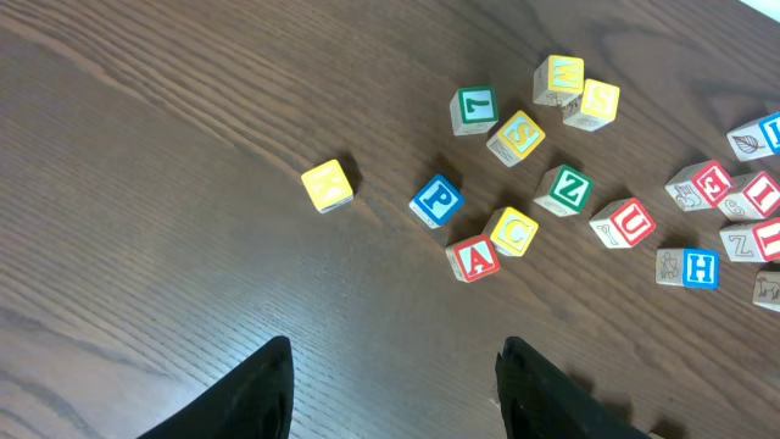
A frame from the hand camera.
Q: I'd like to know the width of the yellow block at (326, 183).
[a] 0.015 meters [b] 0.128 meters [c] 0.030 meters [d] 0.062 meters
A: c
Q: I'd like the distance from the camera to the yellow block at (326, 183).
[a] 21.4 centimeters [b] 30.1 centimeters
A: b
